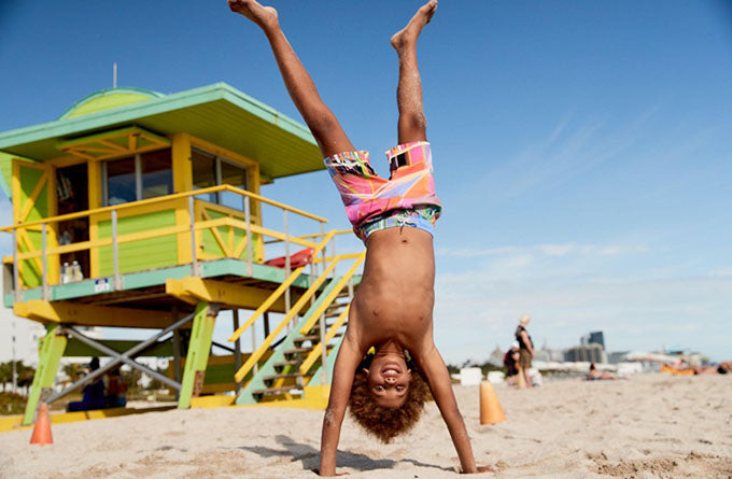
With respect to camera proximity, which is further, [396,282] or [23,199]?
[23,199]

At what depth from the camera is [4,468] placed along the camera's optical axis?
5.01 meters

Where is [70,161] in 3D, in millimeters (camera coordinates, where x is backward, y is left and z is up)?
(-12438, 5625, 1475)

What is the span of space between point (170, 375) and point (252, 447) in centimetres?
775

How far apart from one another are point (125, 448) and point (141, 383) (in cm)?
3347

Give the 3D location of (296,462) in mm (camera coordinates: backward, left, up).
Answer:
(-4633, 492, -1580)

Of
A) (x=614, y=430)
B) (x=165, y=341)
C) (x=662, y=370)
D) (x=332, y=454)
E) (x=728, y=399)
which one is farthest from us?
(x=662, y=370)

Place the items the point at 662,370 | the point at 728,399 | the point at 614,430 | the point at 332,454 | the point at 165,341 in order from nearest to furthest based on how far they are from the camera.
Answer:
the point at 332,454 → the point at 614,430 → the point at 728,399 → the point at 165,341 → the point at 662,370

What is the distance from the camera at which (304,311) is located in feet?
41.2

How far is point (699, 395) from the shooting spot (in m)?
9.40

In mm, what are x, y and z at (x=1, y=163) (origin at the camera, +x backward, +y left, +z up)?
(-13789, 7691, 1613)

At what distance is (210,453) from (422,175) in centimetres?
281

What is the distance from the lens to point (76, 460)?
521cm

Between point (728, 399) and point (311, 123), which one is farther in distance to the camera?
point (728, 399)

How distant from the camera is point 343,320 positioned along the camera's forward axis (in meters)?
10.7

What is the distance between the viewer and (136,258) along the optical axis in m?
11.5

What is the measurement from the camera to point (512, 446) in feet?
17.7

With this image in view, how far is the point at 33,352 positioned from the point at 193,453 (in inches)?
1968

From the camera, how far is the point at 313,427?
6957 millimetres

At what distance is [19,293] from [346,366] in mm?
9342

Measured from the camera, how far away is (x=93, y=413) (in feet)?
39.0

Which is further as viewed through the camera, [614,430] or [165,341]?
[165,341]

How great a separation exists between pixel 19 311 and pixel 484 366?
24075 mm
